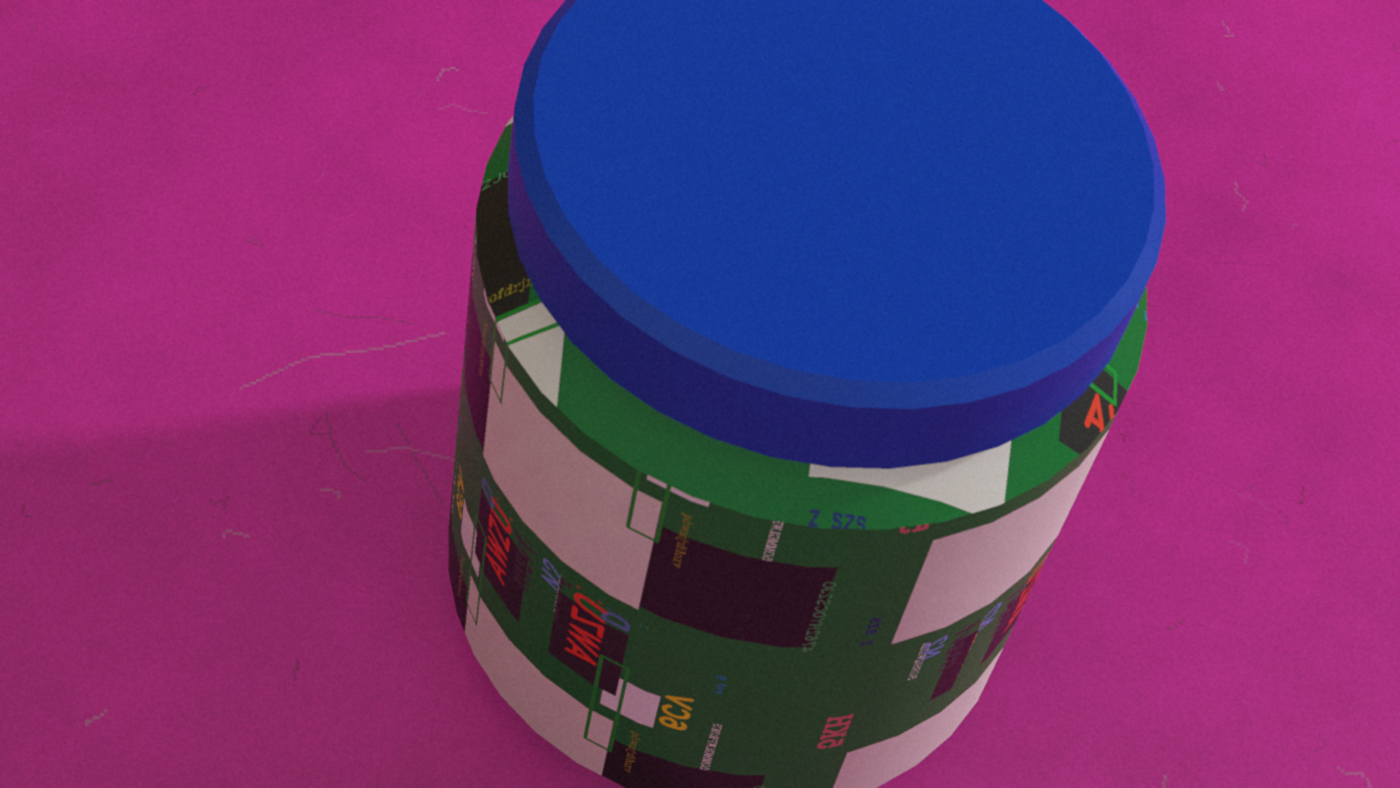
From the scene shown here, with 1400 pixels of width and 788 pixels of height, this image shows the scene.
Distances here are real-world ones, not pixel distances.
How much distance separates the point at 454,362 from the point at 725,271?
0.379 feet

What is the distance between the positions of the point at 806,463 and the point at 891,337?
18 millimetres

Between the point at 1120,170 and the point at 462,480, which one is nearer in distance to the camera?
the point at 1120,170

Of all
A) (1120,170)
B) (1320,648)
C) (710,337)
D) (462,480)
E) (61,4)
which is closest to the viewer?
(710,337)

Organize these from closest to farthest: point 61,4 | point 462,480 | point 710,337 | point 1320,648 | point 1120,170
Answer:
point 710,337
point 1120,170
point 462,480
point 1320,648
point 61,4

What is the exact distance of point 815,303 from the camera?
236 mm

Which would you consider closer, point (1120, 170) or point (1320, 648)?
point (1120, 170)

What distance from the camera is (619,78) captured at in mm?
252

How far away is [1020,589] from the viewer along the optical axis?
27.9 cm

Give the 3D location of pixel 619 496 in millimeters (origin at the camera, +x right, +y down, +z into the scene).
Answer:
(-9, 12, 250)

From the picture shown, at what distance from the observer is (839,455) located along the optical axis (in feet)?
0.779

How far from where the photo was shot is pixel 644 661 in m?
0.272

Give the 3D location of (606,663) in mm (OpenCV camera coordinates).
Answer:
(-12, 34, 277)

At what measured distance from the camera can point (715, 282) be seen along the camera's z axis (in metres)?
0.235

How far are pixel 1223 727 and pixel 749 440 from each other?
120mm

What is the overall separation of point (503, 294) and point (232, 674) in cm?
8.4

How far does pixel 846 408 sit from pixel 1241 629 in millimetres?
128

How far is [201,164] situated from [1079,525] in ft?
0.502

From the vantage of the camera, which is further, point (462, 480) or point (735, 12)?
point (462, 480)

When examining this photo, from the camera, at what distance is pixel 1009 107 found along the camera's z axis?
25.8 centimetres

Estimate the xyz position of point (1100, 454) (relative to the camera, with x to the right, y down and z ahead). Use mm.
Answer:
(64, 10, 351)

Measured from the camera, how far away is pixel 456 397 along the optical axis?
340 millimetres

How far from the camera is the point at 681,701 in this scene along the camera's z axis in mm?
277
